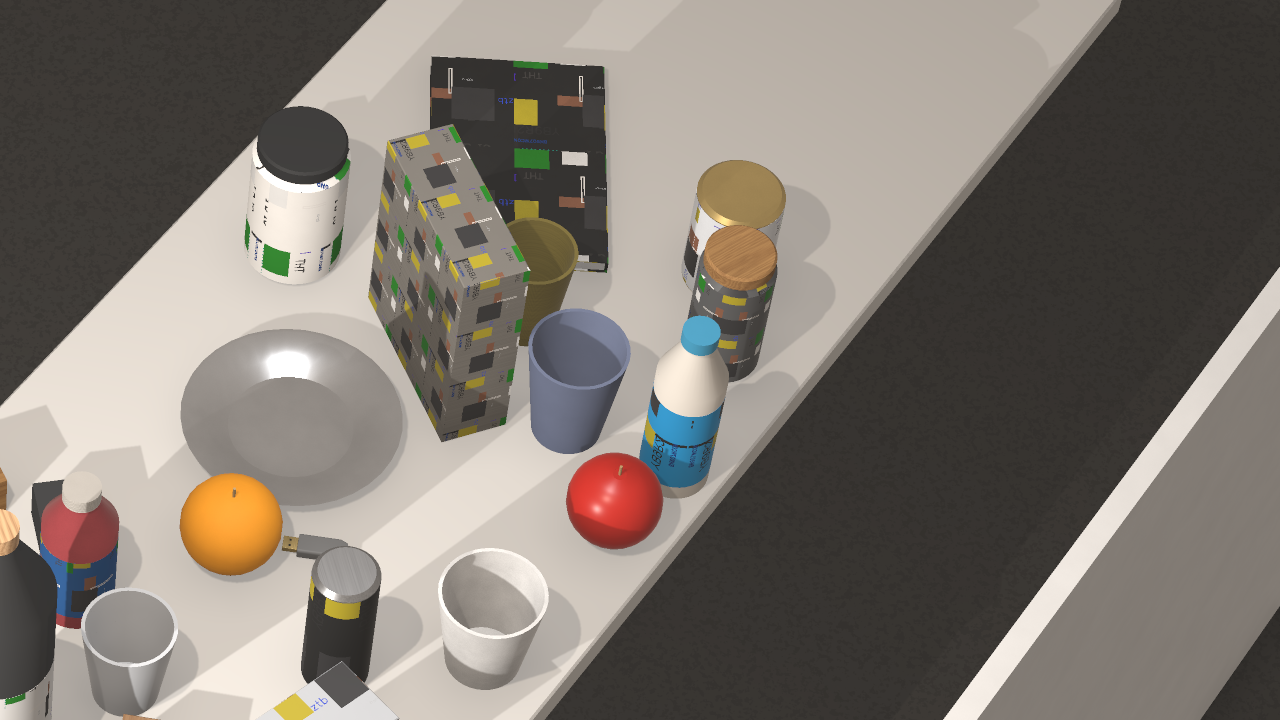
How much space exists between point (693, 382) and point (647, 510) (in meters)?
0.111

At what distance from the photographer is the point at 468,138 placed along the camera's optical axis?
4295 millimetres

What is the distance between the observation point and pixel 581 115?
432.5 cm

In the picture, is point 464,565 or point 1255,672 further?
point 1255,672

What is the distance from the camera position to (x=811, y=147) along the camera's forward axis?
14.276 ft

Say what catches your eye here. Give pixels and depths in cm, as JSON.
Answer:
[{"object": "plug", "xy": [310, 545], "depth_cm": 402.0}]

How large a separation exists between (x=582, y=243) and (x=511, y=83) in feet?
0.596

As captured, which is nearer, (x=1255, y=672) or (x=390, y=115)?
(x=390, y=115)

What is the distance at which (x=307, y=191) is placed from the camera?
4093 mm

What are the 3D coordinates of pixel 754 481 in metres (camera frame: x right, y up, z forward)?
(0.111, -0.118, 4.921)

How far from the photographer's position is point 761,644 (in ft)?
15.758

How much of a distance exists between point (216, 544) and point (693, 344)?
40.3cm

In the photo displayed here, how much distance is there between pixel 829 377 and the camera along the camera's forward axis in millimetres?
5011

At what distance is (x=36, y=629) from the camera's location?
3674 millimetres

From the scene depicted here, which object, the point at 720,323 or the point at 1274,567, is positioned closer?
the point at 720,323

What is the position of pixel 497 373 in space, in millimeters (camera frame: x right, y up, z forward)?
(-114, -11, 4065)

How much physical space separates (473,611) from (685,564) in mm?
884

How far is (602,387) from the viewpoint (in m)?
4.036
